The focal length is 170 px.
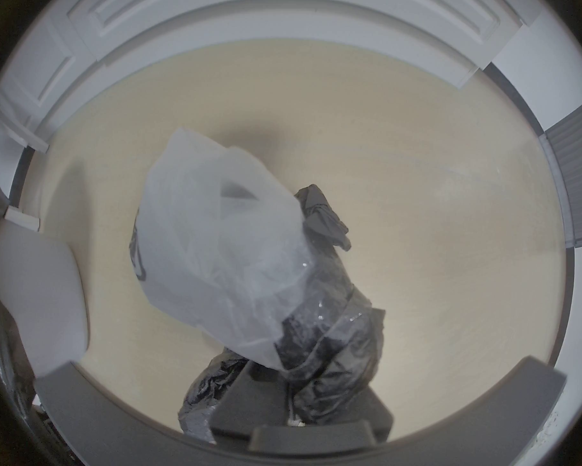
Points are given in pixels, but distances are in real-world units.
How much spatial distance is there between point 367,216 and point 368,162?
0.056 metres

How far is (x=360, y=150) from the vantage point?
0.147m

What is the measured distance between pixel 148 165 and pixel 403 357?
0.328 m

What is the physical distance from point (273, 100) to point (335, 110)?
0.228 ft

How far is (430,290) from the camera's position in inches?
5.01

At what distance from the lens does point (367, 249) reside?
0.433ft

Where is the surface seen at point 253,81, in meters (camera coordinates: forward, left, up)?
(0.159, 0.048, 0.187)

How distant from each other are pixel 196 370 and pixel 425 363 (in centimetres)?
22.5

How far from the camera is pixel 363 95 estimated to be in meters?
0.161

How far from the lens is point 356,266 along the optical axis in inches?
5.11

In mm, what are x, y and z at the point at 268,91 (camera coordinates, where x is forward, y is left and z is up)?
(156, 27, 163)

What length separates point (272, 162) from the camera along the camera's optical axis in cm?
14.2

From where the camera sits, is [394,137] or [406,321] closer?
[406,321]

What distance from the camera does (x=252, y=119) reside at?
0.150 meters

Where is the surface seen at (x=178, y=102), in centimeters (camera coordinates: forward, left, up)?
(15.3, 14.5, 16.6)

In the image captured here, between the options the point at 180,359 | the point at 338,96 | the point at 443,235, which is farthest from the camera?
the point at 338,96

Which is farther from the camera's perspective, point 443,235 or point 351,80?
point 351,80

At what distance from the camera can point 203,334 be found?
11.8cm

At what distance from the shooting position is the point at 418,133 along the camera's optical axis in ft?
0.512

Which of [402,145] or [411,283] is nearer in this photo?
[411,283]

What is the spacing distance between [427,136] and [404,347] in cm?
24.7

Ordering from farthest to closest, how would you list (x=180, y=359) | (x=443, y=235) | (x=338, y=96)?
(x=338, y=96) → (x=443, y=235) → (x=180, y=359)

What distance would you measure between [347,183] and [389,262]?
0.261ft
